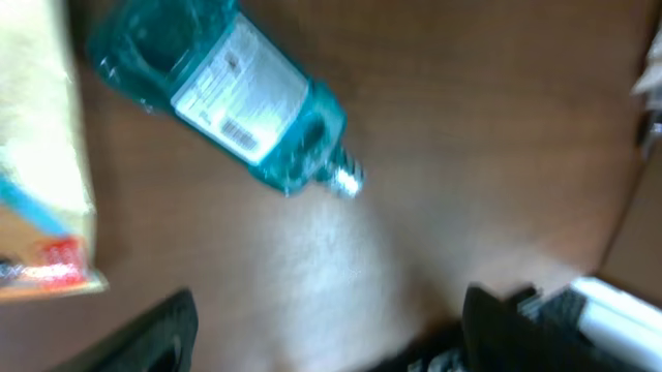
Query: In standard image coordinates, is the x value of the blue bottle at (180, 52) less than half the image width?
Result: yes
Query: Which side edge, left or right, could the blue bottle at (180, 52) reach only after the longer sideways trip?
Result: right
